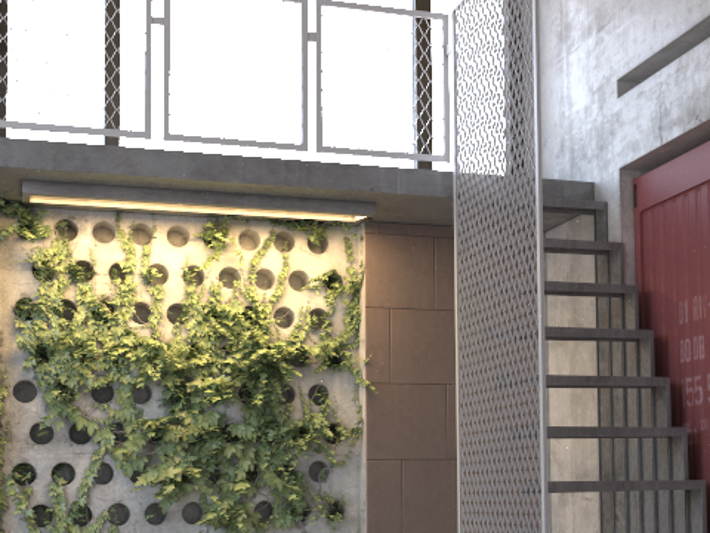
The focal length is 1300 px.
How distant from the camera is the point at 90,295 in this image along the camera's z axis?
8.40 meters

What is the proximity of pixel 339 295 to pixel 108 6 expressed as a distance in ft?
7.70

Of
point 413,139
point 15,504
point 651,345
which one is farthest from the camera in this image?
point 413,139

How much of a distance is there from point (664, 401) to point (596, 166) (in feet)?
5.83

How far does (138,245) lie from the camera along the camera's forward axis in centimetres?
853

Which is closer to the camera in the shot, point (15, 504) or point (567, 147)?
point (15, 504)

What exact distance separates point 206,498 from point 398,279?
6.26ft

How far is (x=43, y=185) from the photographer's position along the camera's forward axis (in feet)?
25.4

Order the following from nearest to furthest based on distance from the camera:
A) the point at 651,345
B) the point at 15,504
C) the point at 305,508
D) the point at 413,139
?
1. the point at 651,345
2. the point at 15,504
3. the point at 305,508
4. the point at 413,139

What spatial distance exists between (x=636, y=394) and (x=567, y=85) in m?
2.37

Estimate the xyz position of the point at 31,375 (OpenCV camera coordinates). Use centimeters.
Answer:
(-198, 68, 823)

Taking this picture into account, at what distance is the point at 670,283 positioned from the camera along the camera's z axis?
7459mm

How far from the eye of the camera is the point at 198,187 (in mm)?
7849

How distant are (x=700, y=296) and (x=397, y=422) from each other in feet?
7.71

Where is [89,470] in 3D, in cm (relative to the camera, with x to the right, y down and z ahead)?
(-164, 127, 820)

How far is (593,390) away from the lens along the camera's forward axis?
26.7 ft

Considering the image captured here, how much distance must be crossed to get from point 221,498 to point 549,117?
3.44 metres

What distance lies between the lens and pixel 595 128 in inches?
328

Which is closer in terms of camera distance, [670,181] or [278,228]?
[670,181]

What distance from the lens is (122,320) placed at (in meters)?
8.39

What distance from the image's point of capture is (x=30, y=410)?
819 cm

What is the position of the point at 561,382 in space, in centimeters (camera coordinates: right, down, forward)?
(113, 63, 702)

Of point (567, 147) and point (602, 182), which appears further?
point (567, 147)
